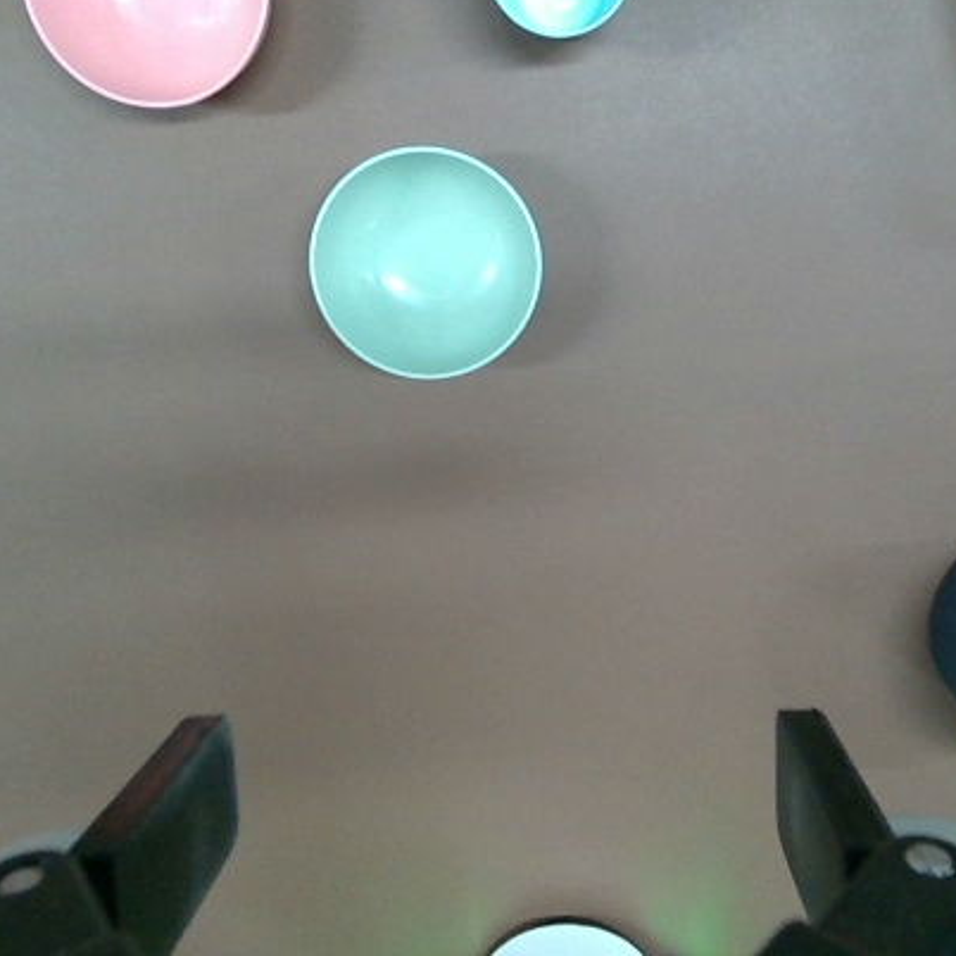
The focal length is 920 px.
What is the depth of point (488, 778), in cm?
67.4
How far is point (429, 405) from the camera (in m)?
0.61
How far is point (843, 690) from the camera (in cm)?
66.1
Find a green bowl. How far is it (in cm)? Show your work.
Location: (424, 241)
Edge pixels: (343, 180), (507, 344)
Size in the image = sqrt((507 - 343)^2 + (344 - 180)^2) = 232 px
True size ≈ 13.7 cm
Distance = focal length * true size / size in the image = 920 * 13.7 / 232 = 54.3 cm
